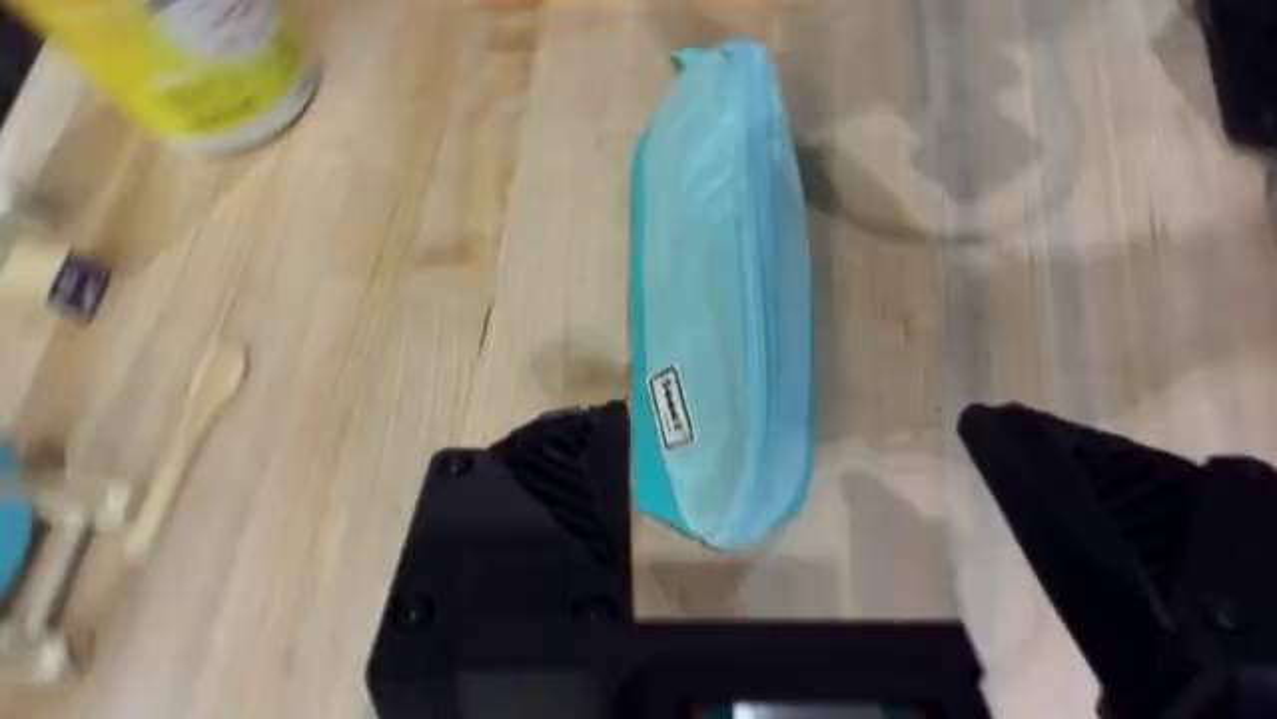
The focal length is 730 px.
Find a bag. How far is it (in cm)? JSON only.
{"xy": [721, 260], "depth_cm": 27.2}
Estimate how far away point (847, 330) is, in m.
0.361
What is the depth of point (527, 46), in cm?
43.4
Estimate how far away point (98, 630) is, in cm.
32.7
